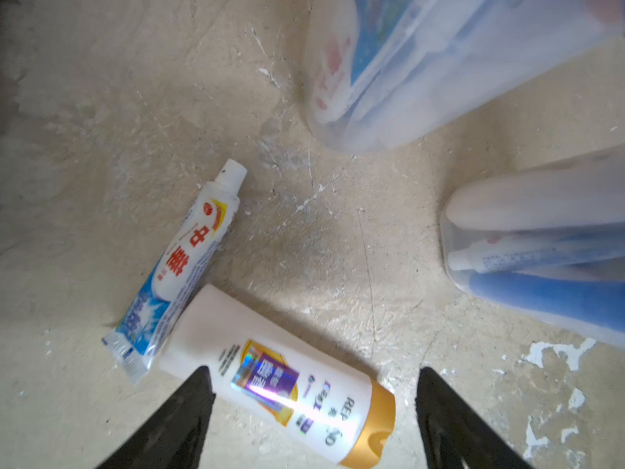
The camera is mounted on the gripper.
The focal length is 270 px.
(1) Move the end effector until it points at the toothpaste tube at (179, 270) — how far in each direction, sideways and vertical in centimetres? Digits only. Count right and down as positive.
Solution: [-6.2, -1.9]
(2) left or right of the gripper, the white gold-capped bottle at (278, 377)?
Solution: left
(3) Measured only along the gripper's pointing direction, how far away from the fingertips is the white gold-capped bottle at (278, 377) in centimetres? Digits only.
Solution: 2.2
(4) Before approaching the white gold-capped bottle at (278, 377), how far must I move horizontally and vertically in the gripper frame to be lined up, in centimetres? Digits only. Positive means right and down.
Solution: [-1.7, 2.6]
